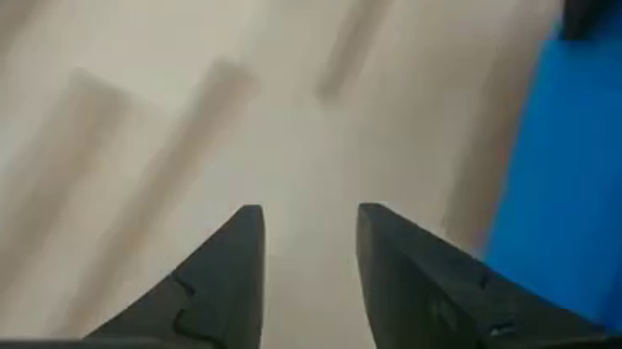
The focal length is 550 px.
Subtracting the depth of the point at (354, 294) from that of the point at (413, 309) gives -85 mm.
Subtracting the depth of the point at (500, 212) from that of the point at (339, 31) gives 30 mm.
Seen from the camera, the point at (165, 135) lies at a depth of 184 mm.
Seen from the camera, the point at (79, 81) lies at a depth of 191 mm.
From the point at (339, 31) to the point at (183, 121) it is 70 mm.
